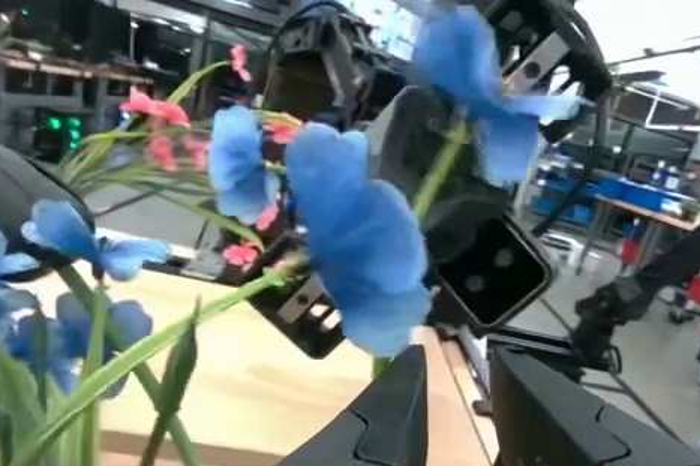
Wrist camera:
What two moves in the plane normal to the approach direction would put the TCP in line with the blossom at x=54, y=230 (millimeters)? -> Jog 103 millimeters left and 24 millimeters up.
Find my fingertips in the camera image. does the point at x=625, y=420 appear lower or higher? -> In the camera image, the point at x=625, y=420 appears lower than the fingertips.
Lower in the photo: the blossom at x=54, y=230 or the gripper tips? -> The gripper tips are lower in the photo.
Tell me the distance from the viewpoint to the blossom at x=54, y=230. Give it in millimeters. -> The depth is 125 millimeters.
